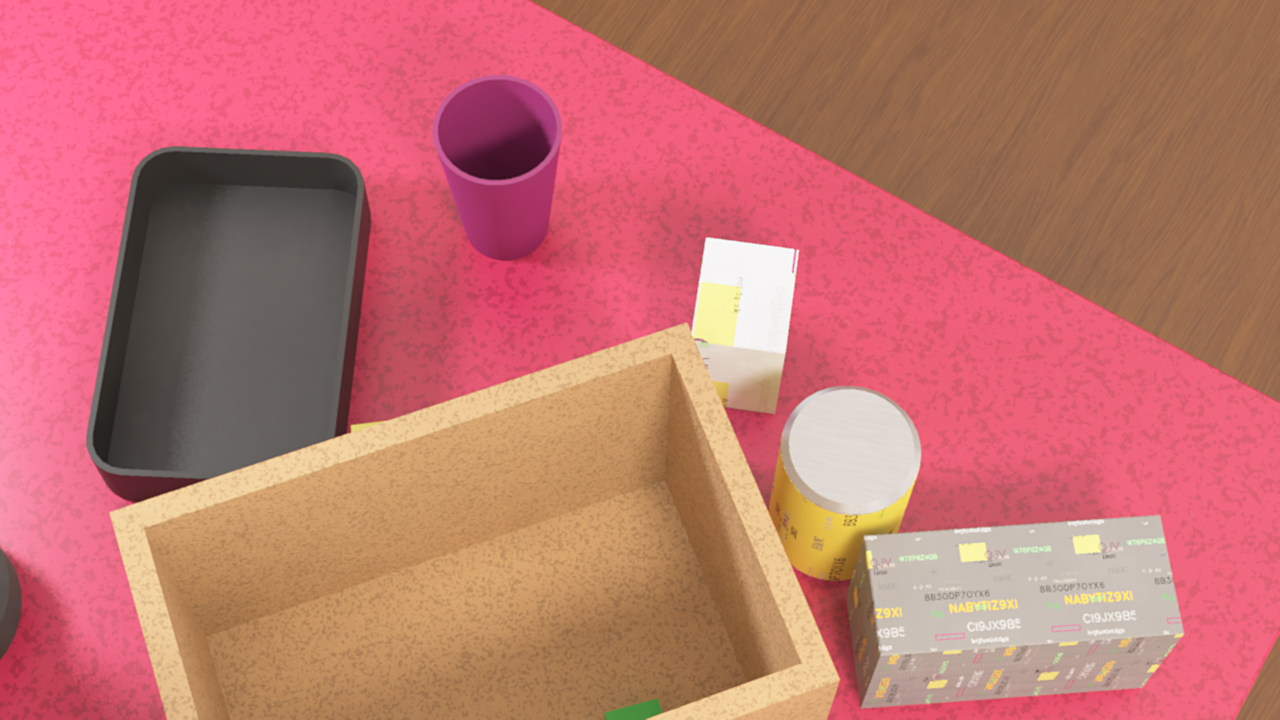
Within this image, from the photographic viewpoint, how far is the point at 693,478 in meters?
1.092

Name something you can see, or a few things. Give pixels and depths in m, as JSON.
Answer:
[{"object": "box", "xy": [744, 320], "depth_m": 1.144}, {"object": "tray", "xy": [228, 315], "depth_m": 1.231}]

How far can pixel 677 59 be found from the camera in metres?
2.246

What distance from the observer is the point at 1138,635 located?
3.451ft

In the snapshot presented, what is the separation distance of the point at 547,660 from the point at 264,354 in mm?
254

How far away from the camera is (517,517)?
3.792ft

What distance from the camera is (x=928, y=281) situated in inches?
49.18

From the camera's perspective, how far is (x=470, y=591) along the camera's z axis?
1157 mm

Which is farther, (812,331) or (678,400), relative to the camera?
(812,331)

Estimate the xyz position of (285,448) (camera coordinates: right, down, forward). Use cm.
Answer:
(-20.6, 5.1, 119.4)

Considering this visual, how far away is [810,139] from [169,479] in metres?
1.185

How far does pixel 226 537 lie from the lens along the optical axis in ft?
3.404

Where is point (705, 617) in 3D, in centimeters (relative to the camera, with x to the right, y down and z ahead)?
(3.7, 14.4, 115.1)

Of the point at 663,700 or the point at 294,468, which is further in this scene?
the point at 663,700

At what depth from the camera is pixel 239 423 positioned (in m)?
1.200

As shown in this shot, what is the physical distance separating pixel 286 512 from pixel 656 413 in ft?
0.664

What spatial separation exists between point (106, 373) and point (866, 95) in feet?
4.009
